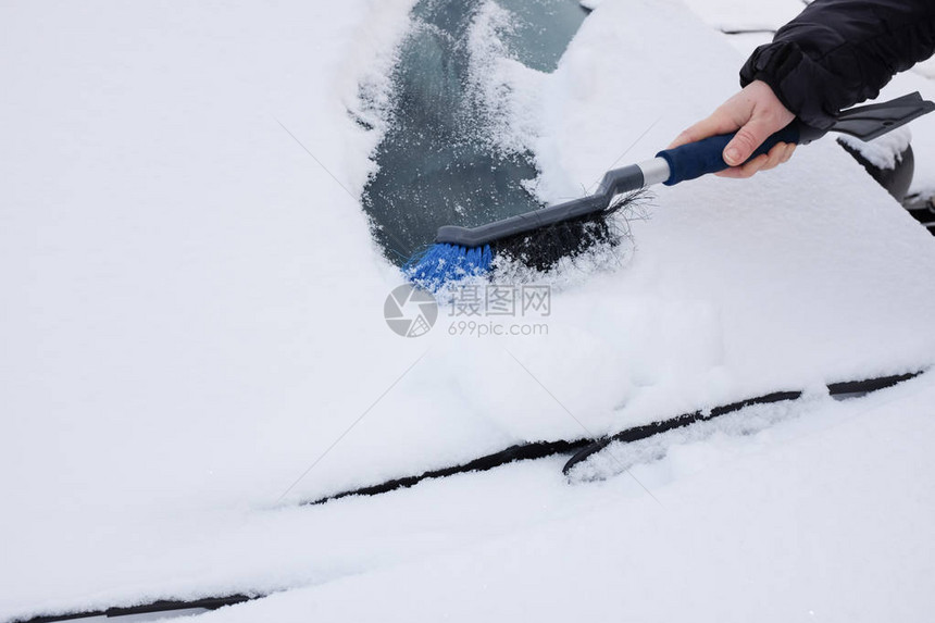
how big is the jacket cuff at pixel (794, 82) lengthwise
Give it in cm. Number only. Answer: 9.6
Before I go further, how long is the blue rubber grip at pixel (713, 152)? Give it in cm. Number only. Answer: 12.9
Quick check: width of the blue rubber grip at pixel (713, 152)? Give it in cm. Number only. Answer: 3.3
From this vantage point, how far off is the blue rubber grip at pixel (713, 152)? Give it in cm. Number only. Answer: 72.1
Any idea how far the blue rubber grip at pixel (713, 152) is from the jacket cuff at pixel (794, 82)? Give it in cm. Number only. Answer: 9.1
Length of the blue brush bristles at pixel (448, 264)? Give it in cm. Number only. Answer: 8.2
